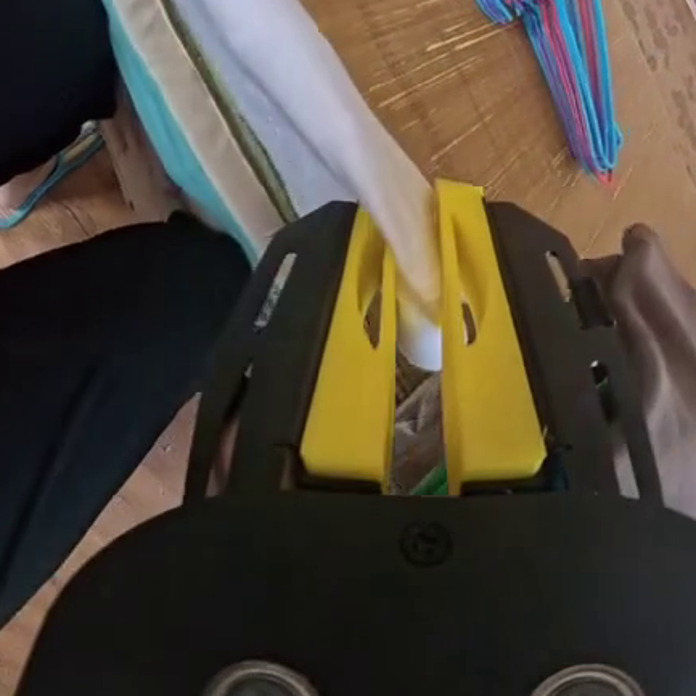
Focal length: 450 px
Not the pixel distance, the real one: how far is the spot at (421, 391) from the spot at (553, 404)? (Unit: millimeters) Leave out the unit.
341
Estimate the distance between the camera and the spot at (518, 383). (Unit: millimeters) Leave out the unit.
73
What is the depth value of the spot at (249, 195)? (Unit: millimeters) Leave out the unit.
309
